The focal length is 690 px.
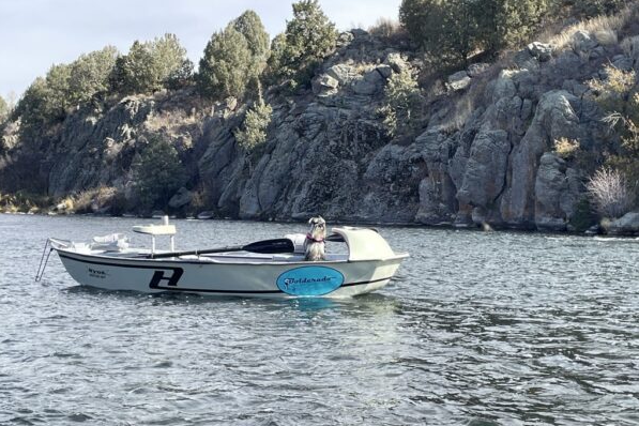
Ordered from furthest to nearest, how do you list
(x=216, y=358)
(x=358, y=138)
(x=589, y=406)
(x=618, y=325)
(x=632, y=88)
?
1. (x=358, y=138)
2. (x=632, y=88)
3. (x=618, y=325)
4. (x=216, y=358)
5. (x=589, y=406)

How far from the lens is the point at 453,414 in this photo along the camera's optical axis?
1110 centimetres

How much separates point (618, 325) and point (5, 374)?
47.7 ft

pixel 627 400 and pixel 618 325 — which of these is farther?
pixel 618 325

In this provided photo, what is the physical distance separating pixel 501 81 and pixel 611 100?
1160 centimetres

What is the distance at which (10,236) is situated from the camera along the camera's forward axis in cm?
5086

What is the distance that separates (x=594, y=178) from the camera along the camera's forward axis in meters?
50.9

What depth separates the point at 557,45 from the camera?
208ft

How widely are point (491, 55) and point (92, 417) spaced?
73.4 metres

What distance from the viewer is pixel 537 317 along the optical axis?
62.7 feet

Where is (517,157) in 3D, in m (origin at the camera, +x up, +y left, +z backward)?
(4.53, -16.27, -56.48)

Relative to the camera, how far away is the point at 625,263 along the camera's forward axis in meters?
30.4

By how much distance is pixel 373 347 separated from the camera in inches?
622

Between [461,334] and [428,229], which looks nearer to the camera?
[461,334]

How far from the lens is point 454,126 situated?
65823 millimetres

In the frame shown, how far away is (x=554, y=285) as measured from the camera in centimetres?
2499

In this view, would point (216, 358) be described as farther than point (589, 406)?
Yes

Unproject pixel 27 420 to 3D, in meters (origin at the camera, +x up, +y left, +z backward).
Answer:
(-3.34, 4.71, -11.07)

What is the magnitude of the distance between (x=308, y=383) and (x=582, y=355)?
607 centimetres

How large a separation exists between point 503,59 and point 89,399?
6736cm

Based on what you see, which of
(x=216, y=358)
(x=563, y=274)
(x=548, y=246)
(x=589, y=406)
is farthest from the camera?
(x=548, y=246)

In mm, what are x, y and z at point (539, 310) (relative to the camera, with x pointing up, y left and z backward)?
(-2860, -6438, -20067)

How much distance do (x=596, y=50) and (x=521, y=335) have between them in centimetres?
5038
